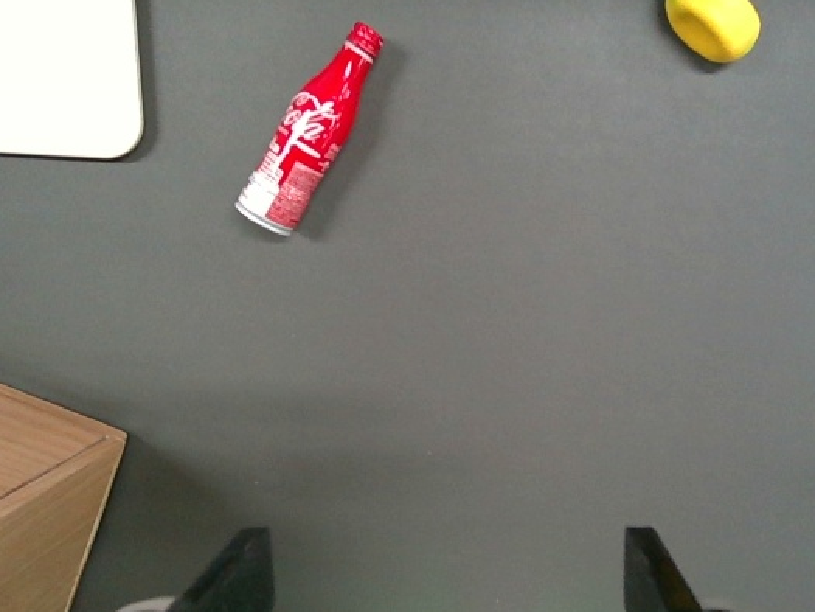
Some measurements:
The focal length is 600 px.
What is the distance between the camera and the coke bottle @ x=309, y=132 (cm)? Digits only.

48.9

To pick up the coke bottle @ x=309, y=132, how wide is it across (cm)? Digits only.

5.2

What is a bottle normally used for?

Holding a drink

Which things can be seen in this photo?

A red and white Coca-Cola bottle, a rounded yellow object, a white flat object with a rounded corner, a wooden box-like object and dark gripper fingers.

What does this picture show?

A gripper's view of a grey surface with several objects spread around it, most of them near the edges.

